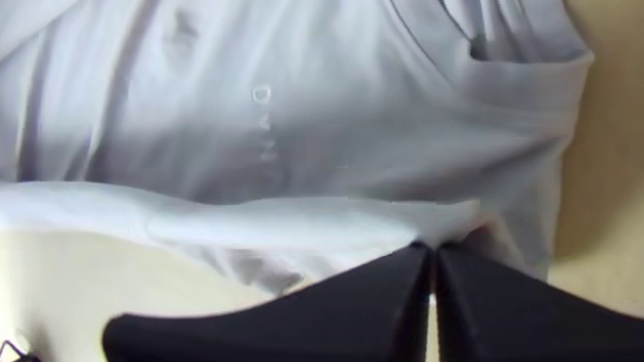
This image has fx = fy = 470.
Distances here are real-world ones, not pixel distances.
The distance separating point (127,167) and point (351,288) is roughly 28.7 cm.
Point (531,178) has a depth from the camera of 18.4 cm.
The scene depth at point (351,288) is 7.3 cm.
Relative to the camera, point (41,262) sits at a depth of 44.0 cm.
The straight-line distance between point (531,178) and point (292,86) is 12.7 cm.
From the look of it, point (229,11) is 25.0 cm from the camera.
